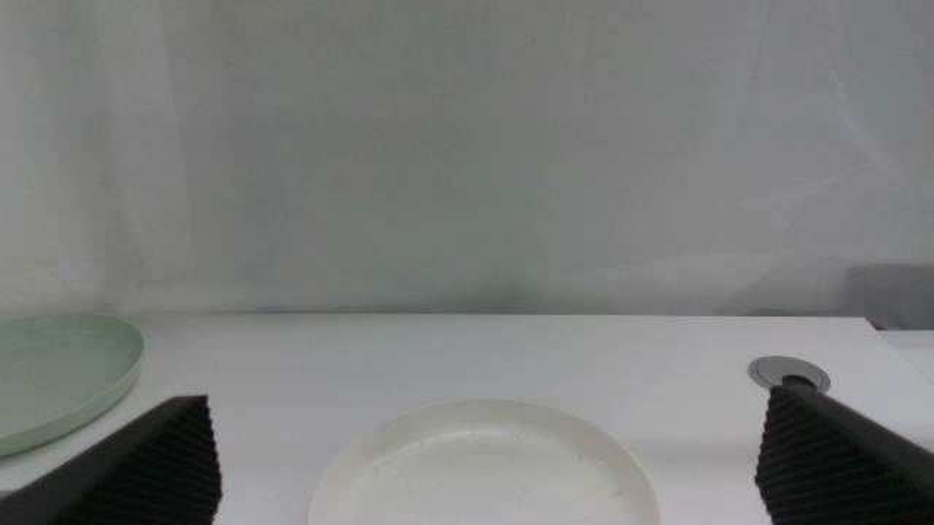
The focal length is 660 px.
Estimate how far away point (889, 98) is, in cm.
57.0
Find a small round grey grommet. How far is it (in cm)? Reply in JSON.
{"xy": [790, 374], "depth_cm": 50.8}
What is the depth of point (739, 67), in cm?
55.2
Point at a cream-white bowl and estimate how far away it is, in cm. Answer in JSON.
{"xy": [485, 470], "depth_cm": 39.7}
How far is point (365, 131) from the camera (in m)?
0.56
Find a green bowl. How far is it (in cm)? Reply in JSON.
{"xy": [59, 381], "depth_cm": 51.6}
